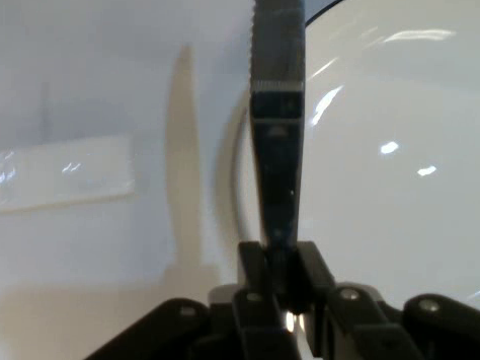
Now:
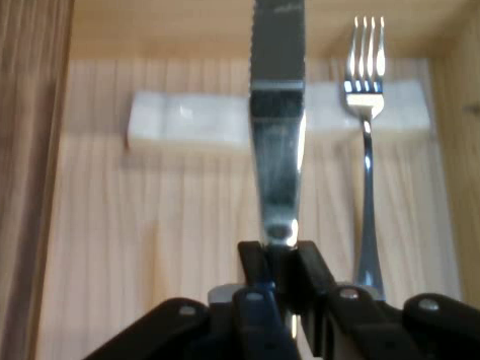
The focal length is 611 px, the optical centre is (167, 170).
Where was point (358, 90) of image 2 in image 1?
out of view
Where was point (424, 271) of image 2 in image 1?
out of view
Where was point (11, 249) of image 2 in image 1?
out of view
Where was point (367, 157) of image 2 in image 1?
out of view
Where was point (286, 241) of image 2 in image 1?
moved
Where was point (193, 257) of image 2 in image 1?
out of view
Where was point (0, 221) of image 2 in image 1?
out of view
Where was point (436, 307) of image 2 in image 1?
on the gripper
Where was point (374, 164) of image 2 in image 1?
out of view
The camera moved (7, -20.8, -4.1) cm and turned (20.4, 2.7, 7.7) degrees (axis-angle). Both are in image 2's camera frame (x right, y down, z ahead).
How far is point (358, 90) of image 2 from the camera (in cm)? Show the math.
Match in image 1: out of view, so can't triangulate
Depth by eye: about 43.5 cm
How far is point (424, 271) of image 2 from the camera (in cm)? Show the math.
Match in image 1: out of view, so can't triangulate
Depth by eye: about 40.9 cm
